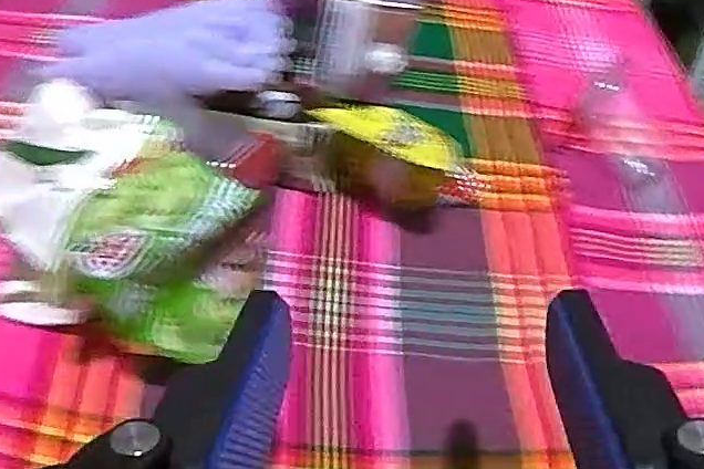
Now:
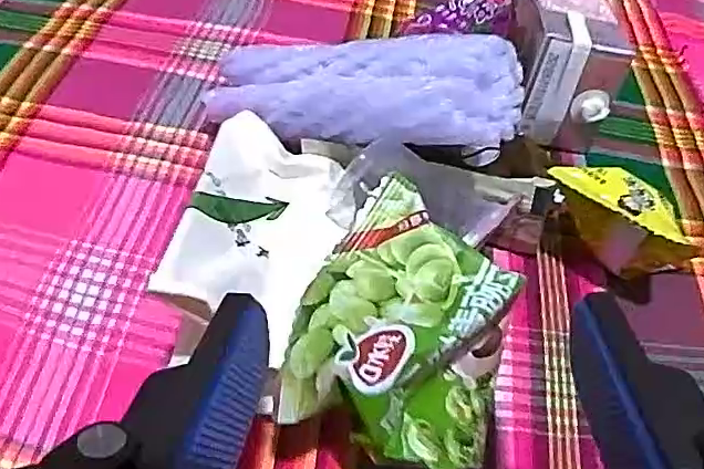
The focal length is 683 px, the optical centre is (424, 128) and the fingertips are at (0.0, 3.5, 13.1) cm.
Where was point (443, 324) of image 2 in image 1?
[178, 230]
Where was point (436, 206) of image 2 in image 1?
[199, 142]
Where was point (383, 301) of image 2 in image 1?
[131, 213]
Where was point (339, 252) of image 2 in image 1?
[107, 178]
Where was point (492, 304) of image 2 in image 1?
[228, 215]
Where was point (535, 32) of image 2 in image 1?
out of view
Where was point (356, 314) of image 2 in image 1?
[107, 223]
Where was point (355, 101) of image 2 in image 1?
[147, 60]
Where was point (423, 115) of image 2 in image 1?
[190, 66]
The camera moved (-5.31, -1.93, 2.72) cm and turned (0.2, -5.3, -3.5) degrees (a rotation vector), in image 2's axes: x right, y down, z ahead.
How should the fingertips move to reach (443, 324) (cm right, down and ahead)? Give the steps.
Same point in image 1: (178, 230)
Lens distortion: too large to triangulate
Depth by eye ≈ 14.1 cm
Right of the camera ≈ 0.4 cm
Down from the camera ≈ 4.2 cm
From the fingertips = (right, down, depth) - fingertips = (0.4, 4.2, 14.1) - (0.0, 3.5, 13.1) = (0.4, 0.7, 1.0) cm
Between the fingers? maybe
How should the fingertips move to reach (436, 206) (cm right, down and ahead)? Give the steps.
Same point in image 1: (199, 142)
Lens distortion: small
With the camera's turn undone = (199, 142) rotated by (-0.2, 5.3, 3.5) degrees = (267, 132)
Shift in x = 267 - 436 = -169 px
Pixels from centre = 267 - 424 = -157 px
Depth = (focal length × move right - pixels from centre × move ahead) / shift = (683 × (-5.31) - (-157) × 2.72) / (-169) = (-3626.73 - (-427.04)) / (-169) = -3199.69 / (-169) = 18.9 cm
Right of the camera = (x - centre x) × depth / focal length = (436 - 424) × 18.9 / 683 = 0.3 cm
Down from the camera = (y - centre y) × depth / focal length = (206 - 128) × 18.9 / 683 = 2.2 cm
From the fingertips = (right, down, depth) - fingertips = (0.3, 2.2, 18.9) - (0.0, 3.5, 13.1) = (0.3, -1.3, 5.8) cm
Between the fingers? no
